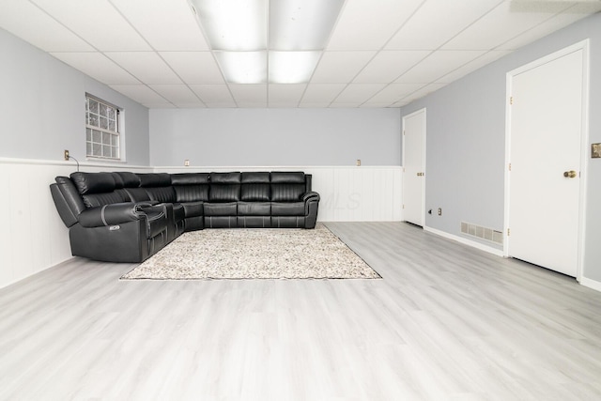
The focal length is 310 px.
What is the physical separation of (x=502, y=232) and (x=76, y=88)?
548cm

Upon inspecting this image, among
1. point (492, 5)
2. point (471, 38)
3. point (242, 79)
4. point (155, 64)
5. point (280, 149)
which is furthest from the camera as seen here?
point (280, 149)

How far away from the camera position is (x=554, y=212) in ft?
9.85

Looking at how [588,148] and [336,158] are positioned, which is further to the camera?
[336,158]

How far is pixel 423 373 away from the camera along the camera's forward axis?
4.72 feet

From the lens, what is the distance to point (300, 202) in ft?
18.1

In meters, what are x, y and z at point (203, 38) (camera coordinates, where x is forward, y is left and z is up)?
(3.10, 0.97, 1.62)

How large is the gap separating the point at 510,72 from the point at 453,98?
113 cm

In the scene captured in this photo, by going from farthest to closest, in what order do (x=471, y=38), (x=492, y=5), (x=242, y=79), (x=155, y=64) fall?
(x=242, y=79)
(x=155, y=64)
(x=471, y=38)
(x=492, y=5)

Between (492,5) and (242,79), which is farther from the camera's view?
(242,79)

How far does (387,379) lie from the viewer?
4.57ft

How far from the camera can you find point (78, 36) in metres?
2.99

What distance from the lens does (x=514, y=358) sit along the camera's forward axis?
156 cm

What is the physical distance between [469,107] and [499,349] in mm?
3559

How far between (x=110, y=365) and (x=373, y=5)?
9.85ft

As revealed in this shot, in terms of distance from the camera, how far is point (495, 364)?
1.50 meters

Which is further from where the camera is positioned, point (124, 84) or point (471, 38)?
point (124, 84)

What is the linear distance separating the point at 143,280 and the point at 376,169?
4998 mm

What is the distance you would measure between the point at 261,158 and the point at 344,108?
199 centimetres

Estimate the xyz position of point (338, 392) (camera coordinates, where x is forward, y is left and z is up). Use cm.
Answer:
(131, -16, -81)

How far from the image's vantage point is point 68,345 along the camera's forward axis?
5.49ft

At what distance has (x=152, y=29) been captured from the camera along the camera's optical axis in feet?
9.52

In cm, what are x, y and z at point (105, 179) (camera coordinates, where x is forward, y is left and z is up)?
(376, 236, 25)
